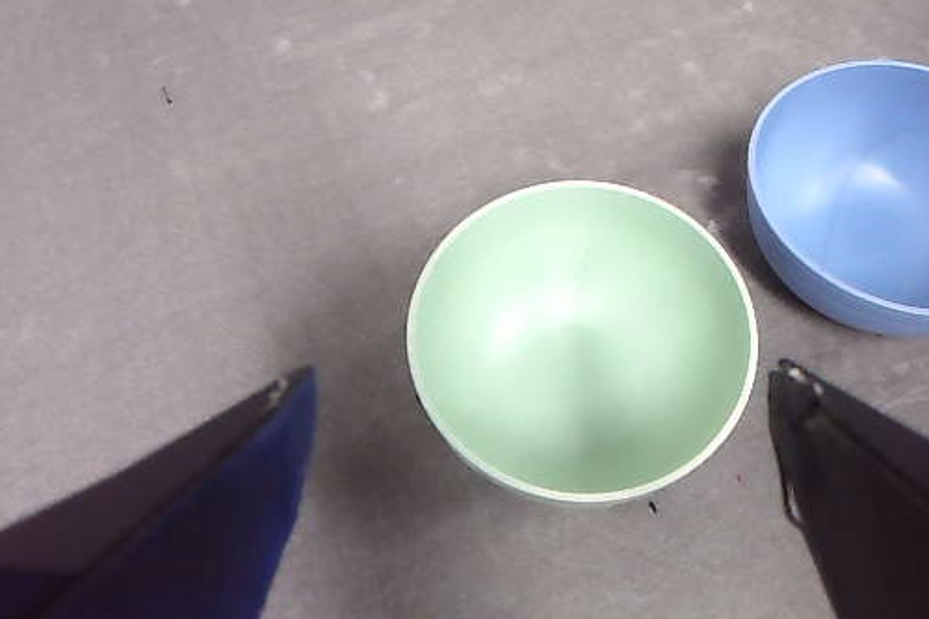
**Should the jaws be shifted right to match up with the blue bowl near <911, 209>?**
Yes.

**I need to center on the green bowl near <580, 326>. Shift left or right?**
Right.

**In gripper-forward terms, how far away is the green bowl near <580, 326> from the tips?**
27.2 centimeters.

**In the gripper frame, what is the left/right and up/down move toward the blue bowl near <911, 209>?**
Right: 20.1 centimeters and down: 8.5 centimeters.

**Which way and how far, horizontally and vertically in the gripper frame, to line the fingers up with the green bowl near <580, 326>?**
Right: 1.9 centimeters and down: 13.1 centimeters.

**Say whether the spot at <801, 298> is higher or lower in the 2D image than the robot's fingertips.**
Higher.

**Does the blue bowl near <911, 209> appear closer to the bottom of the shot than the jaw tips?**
No.

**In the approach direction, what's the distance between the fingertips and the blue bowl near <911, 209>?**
32.2 centimeters.

